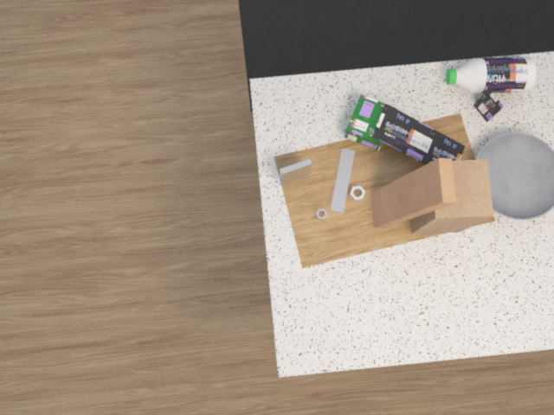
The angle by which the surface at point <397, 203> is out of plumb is 16 degrees.
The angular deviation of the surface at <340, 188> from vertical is 90 degrees.
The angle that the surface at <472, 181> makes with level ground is 0 degrees.
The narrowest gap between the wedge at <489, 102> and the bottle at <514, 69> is 0.8 centimetres.
